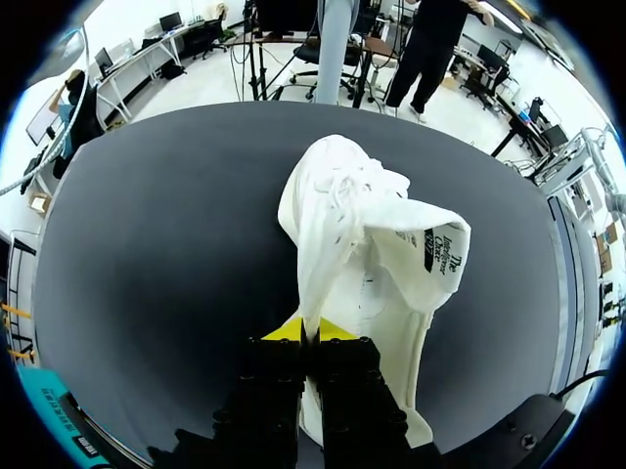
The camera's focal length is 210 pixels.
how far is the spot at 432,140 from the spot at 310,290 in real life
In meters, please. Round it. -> 0.38
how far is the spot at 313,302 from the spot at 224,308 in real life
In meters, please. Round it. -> 0.13
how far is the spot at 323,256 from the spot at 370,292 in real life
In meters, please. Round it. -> 0.09
